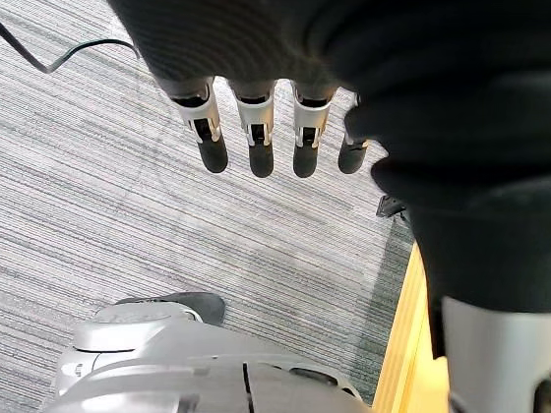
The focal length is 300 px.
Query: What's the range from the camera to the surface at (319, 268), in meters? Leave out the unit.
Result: 0.596
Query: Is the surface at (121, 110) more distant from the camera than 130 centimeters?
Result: no
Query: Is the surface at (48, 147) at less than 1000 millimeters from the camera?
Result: yes
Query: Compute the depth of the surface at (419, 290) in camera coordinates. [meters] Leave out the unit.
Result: 0.427
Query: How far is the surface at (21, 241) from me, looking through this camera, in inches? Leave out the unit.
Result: 20.0
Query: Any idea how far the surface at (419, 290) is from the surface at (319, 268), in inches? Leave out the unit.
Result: 8.3
